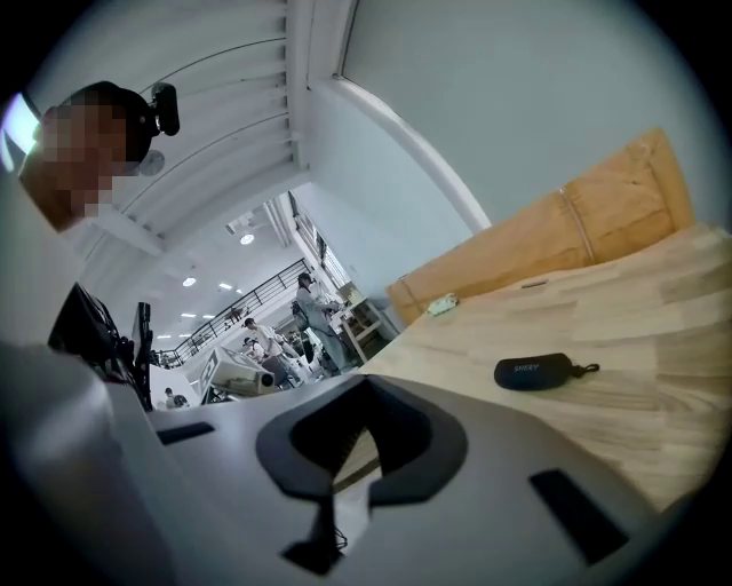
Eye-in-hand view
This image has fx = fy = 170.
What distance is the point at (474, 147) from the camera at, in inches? The depth is 23.9 inches.
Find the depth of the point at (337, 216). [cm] It's about 194.8 centimetres away.
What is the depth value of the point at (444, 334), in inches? Looks like 27.2 inches.
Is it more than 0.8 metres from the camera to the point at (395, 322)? Yes.
